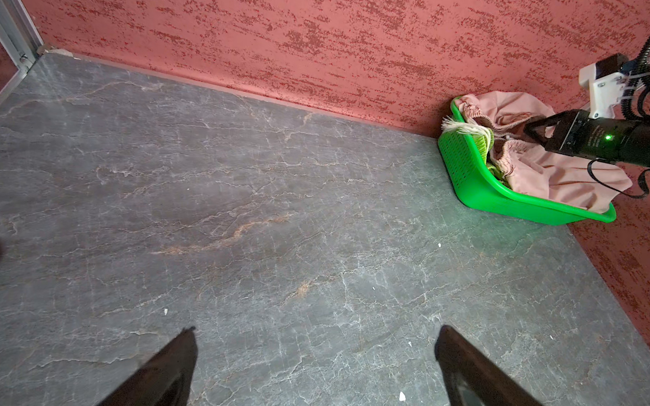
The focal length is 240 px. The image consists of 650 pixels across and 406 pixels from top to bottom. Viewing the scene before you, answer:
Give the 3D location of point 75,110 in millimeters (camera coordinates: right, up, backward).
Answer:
(-357, 124, -332)

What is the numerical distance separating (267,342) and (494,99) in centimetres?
64.4

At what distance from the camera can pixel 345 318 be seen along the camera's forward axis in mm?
321

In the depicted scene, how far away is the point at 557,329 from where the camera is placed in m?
0.446

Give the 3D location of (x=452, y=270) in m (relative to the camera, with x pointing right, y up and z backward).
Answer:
(0.220, -0.109, -0.428)

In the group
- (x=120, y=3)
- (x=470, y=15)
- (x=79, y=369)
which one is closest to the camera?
(x=79, y=369)

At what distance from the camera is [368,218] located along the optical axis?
16.64 inches

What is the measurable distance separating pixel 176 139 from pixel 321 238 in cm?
26.4

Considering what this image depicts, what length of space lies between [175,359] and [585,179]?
30.19 inches

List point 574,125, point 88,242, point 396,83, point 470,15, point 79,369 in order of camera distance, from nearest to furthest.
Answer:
point 79,369
point 88,242
point 574,125
point 470,15
point 396,83

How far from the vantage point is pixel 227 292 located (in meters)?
0.285

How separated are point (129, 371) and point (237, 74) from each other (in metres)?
0.462

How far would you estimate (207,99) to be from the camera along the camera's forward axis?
0.430 meters

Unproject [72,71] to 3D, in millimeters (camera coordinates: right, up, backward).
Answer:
(-392, 191, -360)

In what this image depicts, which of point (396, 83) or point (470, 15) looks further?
point (396, 83)

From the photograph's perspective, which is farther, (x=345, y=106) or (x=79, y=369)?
(x=345, y=106)

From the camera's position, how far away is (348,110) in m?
0.572

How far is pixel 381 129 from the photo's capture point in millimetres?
572

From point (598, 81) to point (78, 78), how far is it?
0.811 m

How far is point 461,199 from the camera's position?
1.738 ft

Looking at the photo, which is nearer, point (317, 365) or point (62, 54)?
point (317, 365)

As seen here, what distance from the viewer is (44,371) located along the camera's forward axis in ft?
0.665

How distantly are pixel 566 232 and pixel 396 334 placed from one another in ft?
1.923
